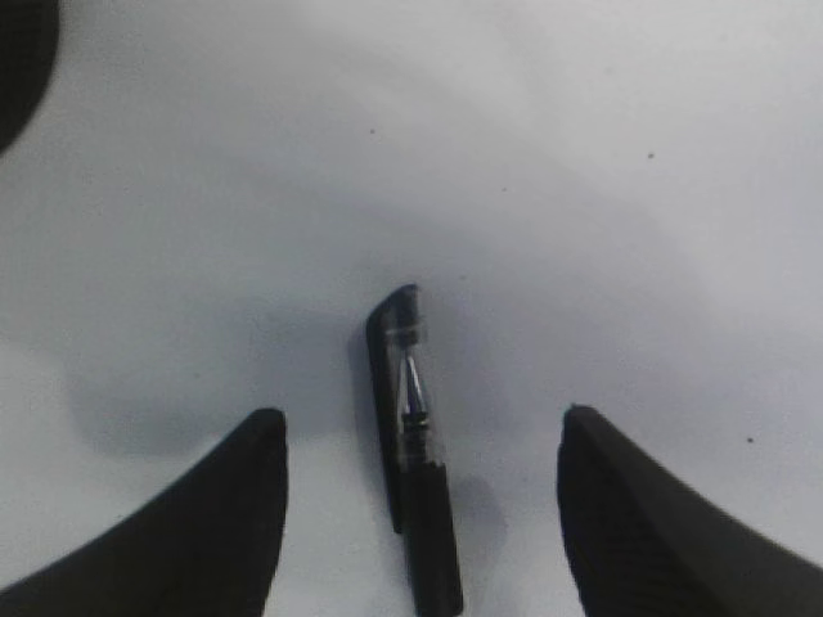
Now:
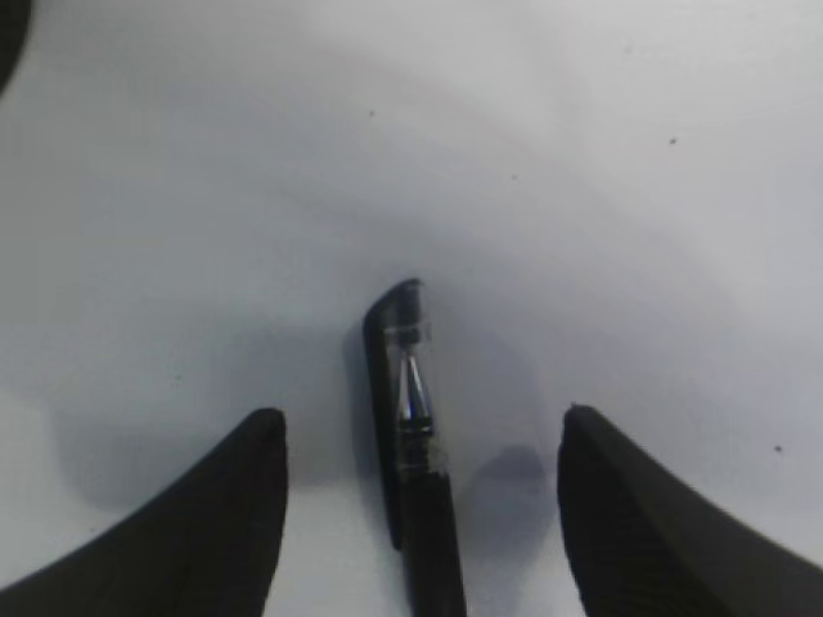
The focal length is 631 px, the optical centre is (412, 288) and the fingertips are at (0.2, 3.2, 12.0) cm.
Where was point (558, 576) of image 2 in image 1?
[545, 561]
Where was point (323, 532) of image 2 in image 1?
[326, 509]
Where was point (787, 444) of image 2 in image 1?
[758, 435]
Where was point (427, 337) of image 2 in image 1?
[424, 338]
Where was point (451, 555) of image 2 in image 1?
[448, 541]
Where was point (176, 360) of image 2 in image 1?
[191, 349]
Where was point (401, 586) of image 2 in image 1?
[401, 568]
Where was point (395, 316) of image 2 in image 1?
[395, 319]
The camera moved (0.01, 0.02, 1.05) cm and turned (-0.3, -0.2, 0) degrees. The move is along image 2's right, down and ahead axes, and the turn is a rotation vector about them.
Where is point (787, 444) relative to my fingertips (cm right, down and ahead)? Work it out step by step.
Same point in image 1: (758, 435)
Lens distortion: small
Corrected for the turn = (758, 435) rotated by (0.3, 0.2, 0) degrees = (760, 432)
Shift in x = 760 - 787 = -27 px
Pixels from centre = 760 - 412 = 348 px
Depth = (focal length · move right - pixels from centre · move ahead) / shift = (631 · 0.01 - 348 · 1.05) / (-27) = (6.31 - 365.4) / (-27) = -359.09 / (-27) = 13.3 cm
Right of the camera = (x - centre x) · depth / focal length = (787 - 412) · 13.3 / 631 = 7.9 cm
Down from the camera = (y - centre y) · depth / focal length = (444 - 288) · 13.3 / 631 = 3.3 cm
Offset = (right, down, depth) - fingertips = (7.9, 3.3, 13.3) - (0.2, 3.2, 12.0) = (7.7, 0.1, 1.3) cm
Is that point where the fingertips would close? no
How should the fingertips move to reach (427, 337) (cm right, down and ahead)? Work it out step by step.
Same point in image 1: (424, 338)
Lens distortion: small
Corrected for the turn = (424, 338) rotated by (0.3, 0.2, 0) degrees = (426, 335)
Shift in y = 335 - 337 = -2 px, too small to triangulate
Depth ≈ 12.5 cm
Right of the camera = (x - centre x) · depth / focal length = (427 - 412) · 12.5 / 631 = 0.3 cm
Down from the camera = (y - centre y) · depth / focal length = (337 - 288) · 12.5 / 631 = 1.0 cm
Offset = (right, down, depth) - fingertips = (0.3, 1.0, 12.5) - (0.2, 3.2, 12.0) = (0.1, -2.2, 0.5) cm
Is that point where the fingertips would close? no
